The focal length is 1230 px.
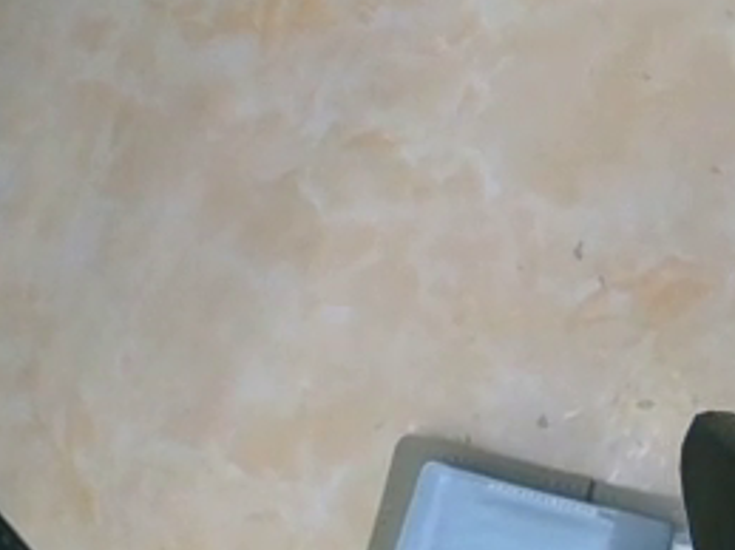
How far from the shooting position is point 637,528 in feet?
0.905

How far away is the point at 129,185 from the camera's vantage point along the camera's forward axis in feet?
1.486

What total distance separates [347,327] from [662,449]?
0.108 m

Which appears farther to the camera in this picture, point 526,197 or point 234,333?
point 234,333

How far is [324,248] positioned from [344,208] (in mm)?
14

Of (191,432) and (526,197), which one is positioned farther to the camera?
(191,432)

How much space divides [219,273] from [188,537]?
8.6 cm

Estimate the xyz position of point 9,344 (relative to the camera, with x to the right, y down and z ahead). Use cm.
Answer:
(-13.8, 2.7, 47.0)

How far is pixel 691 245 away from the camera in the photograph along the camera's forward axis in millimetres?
305

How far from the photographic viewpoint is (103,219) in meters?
0.456

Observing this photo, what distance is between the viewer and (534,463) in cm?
31.3

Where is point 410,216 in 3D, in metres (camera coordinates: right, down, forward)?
(0.012, -0.017, 0.364)

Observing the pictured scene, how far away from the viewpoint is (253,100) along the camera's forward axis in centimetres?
42.4

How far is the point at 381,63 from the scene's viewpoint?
15.38 inches

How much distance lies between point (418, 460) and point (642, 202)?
0.091 meters

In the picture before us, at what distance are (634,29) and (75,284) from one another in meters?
0.229

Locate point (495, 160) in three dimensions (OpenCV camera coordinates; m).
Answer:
(0.036, -0.033, 0.351)

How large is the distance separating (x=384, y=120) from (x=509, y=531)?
0.478ft

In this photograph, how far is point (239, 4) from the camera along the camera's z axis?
1.459 feet

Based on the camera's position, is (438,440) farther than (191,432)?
No

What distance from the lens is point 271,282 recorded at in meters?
0.392
